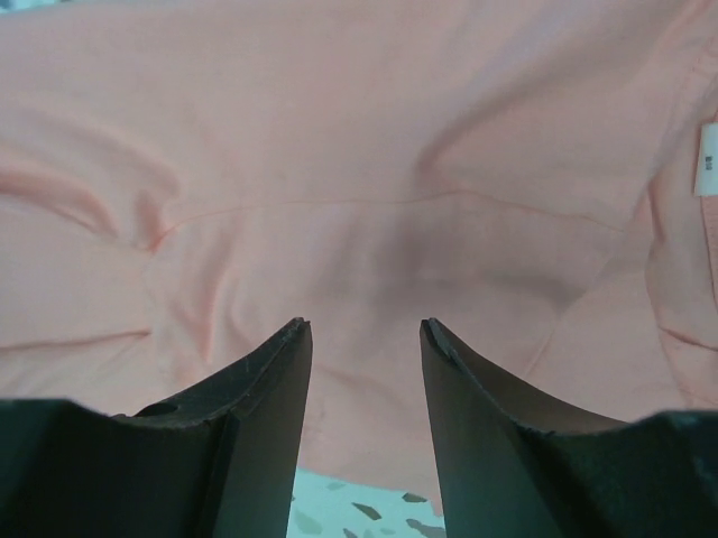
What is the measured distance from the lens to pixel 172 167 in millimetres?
214

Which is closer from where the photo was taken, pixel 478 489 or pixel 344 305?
pixel 478 489

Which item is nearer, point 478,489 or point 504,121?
point 478,489

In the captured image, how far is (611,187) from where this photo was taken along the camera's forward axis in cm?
17.0

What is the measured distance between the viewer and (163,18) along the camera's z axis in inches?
7.52

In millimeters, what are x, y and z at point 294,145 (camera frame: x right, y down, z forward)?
(-33, -58, 196)

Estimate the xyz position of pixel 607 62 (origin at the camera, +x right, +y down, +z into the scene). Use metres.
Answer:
(0.087, -0.077, 0.158)

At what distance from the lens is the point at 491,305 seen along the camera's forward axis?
0.198 m

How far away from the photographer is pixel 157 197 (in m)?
0.221

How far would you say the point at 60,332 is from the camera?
268mm

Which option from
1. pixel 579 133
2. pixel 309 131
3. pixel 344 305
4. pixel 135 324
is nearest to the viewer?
pixel 579 133

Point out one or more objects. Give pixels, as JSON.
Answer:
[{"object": "small white neck label", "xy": [707, 160]}]

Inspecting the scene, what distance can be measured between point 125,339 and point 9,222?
93 millimetres

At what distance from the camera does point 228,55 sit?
0.190 m

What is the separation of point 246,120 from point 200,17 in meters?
0.046

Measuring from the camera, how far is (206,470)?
56 millimetres

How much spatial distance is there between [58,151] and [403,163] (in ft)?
0.591

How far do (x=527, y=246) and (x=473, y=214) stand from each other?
2.6 cm
